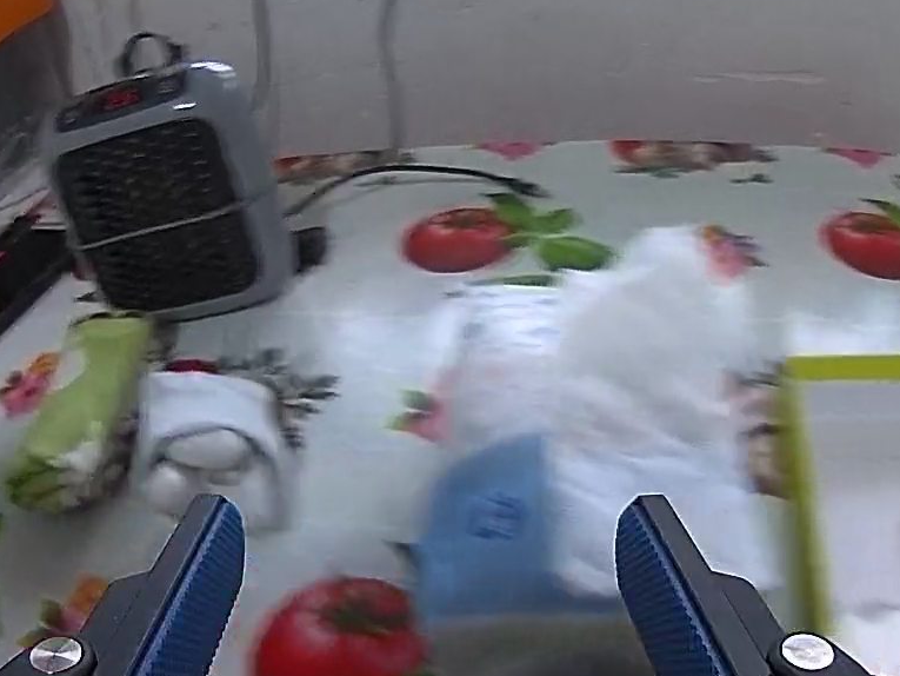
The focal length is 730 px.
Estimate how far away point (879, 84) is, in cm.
47.9
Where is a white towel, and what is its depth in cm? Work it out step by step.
Position in the image: (208, 430)
Edge pixels: (138, 445), (291, 456)
Apparent size = sqrt((291 - 138)**2 + (456 - 445)**2) = 153 px
Physical size ~ 5.9 cm
Depth = focal length * physical size / apparent size = 730 * 5.9 / 153 = 28.2 cm
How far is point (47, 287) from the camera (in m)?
0.445
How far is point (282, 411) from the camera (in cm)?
32.2
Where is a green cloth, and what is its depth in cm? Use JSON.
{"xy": [78, 441], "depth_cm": 27.7}
